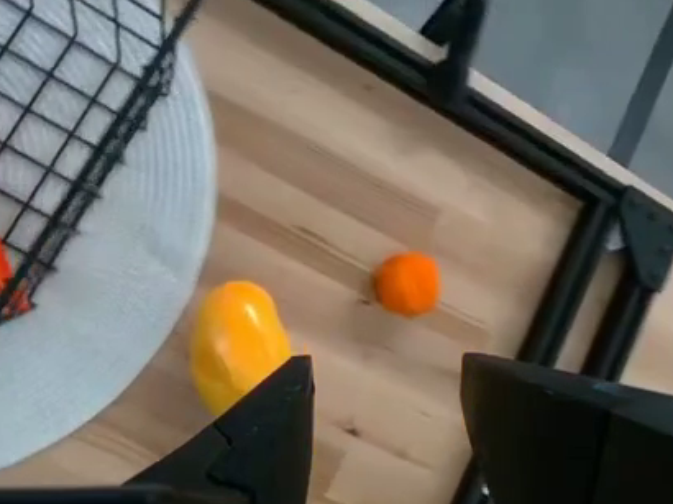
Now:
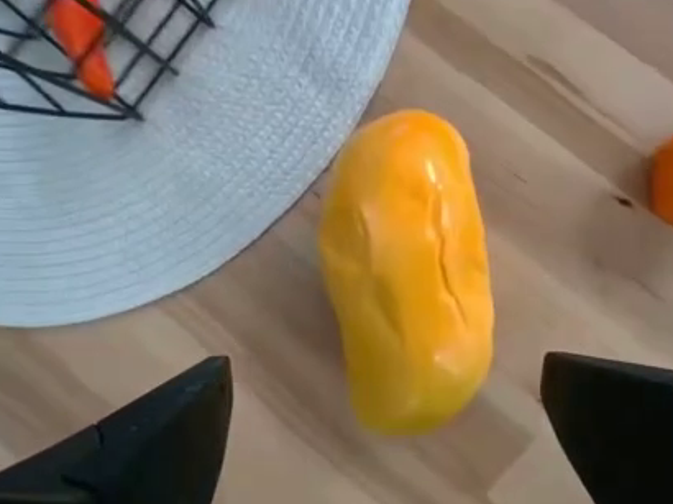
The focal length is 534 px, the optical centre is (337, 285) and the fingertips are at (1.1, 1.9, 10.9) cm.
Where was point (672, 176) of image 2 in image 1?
[385, 287]
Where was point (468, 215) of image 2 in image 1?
[280, 338]
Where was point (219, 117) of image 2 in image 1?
[95, 294]
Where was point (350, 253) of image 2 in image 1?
[217, 378]
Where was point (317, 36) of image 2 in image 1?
[158, 232]
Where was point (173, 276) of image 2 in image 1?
[81, 413]
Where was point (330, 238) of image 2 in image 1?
[201, 370]
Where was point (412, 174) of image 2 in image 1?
[244, 323]
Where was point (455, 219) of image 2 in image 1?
[273, 343]
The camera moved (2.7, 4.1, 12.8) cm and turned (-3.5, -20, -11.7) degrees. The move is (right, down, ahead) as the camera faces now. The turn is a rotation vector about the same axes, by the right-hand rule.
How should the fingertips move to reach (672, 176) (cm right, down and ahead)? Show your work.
Match in image 1: (385, 287)
Lens distortion: small
With the camera's turn undone = (385, 287) rotated by (3.5, 20, 11.7) degrees = (588, 284)
Parallax in y = 284 - 176 = 108 px
Pixels from centre = 284 - 285 = -1 px
Depth = (focal length * move down - pixels from centre * move ahead) / parallax = (534 * 4.1 - (-1) * 12.8) / 108 = (2189.4 - (-12.8)) / 108 = 2202.2 / 108 = 20.4 cm
Right of the camera = (x - centre x) * depth / focal length = (672 - 337) * 20.4 / 534 = 12.8 cm
Down from the camera = (y - centre y) * depth / focal length = (176 - 285) * 20.4 / 534 = -4.2 cm
Offset = (right, down, depth) - fingertips = (12.8, -4.2, 20.4) - (1.1, 1.9, 10.9) = (11.7, -6.1, 9.5) cm
Would the fingertips close on that exact spot? no
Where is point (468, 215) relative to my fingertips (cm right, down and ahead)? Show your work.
Match in image 1: (280, 338)
Lens distortion: small
With the camera's turn undone = (280, 338) rotated by (3.5, 20, 11.7) degrees = (461, 312)
Parallax in y = 312 - 215 = 97 px
Pixels from centre = 312 - 285 = 27 px
Depth = (focal length * move down - pixels from centre * move ahead) / parallax = (534 * 4.1 - 27 * 12.8) / 97 = (2189.4 - 345.6) / 97 = 1843.8 / 97 = 19.0 cm
Right of the camera = (x - centre x) * depth / focal length = (468 - 337) * 19.0 / 534 = 4.7 cm
Down from the camera = (y - centre y) * depth / focal length = (215 - 285) * 19.0 / 534 = -2.5 cm
Offset = (right, down, depth) - fingertips = (4.7, -2.5, 19.0) - (1.1, 1.9, 10.9) = (3.6, -4.4, 8.1) cm
Would the fingertips close on that exact spot? no
